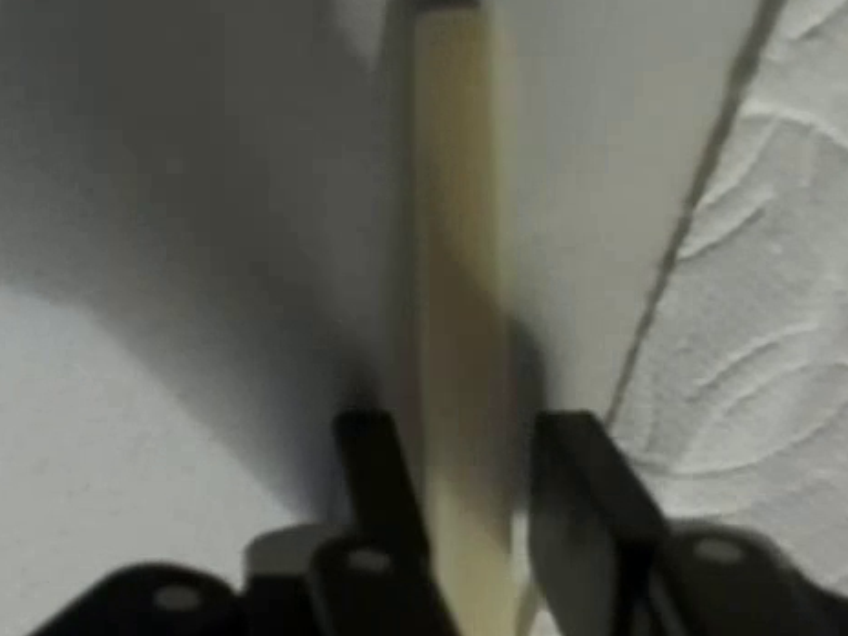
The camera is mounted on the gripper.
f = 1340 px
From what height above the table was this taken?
The camera is at 6.2 in.
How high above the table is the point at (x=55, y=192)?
Its height is 0.0 in.
